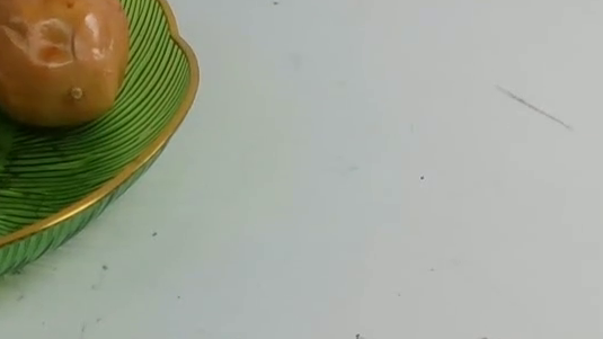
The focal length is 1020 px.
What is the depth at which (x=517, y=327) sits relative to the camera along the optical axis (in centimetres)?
33.8

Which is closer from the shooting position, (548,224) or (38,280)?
(38,280)

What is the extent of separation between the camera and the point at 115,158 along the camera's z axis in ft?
1.20

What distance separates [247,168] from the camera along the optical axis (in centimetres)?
39.7

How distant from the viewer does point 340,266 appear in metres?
0.35

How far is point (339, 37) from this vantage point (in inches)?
19.26

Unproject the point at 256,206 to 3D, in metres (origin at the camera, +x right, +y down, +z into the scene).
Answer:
(-0.017, 0.014, 0.377)

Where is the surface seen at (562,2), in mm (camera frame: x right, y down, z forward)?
(131, -85, 536)

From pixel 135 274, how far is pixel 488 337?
11.6cm

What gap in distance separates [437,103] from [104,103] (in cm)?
15.1

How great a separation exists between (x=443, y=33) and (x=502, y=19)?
3.5 centimetres

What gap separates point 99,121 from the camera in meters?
0.39

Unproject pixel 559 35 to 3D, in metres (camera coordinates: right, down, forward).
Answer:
(0.123, -0.064, 0.507)

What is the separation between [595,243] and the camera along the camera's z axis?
0.38m

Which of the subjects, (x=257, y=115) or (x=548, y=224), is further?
(x=257, y=115)

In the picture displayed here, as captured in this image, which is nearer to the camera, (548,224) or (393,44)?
(548,224)

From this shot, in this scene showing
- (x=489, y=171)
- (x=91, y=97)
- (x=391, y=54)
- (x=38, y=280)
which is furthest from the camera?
(x=391, y=54)

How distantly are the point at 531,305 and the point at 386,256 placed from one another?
0.164 feet

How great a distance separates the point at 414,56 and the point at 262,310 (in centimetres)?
18.8

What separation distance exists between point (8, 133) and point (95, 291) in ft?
0.32

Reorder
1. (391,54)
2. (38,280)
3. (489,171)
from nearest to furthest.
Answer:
(38,280)
(489,171)
(391,54)

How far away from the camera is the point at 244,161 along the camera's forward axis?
0.40 metres

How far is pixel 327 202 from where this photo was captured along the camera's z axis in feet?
1.26
